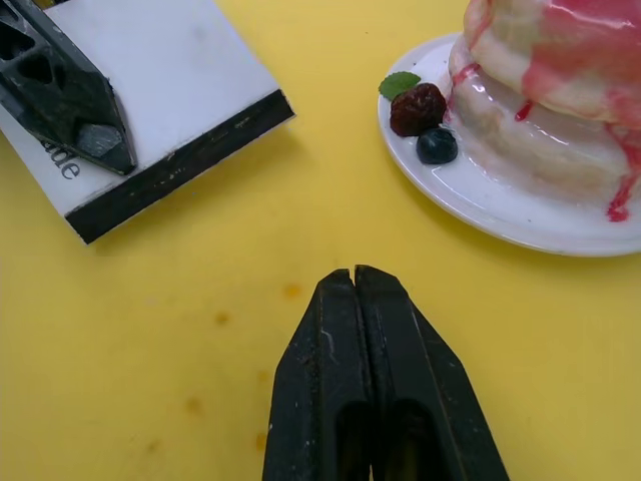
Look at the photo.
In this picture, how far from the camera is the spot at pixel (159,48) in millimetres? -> Looks like 136 millimetres.
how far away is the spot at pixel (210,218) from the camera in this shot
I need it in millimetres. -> I'd estimate 131 millimetres.
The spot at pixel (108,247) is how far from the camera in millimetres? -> Roughly 124 millimetres from the viewpoint.
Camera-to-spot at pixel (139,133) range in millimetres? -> Its depth is about 125 millimetres.
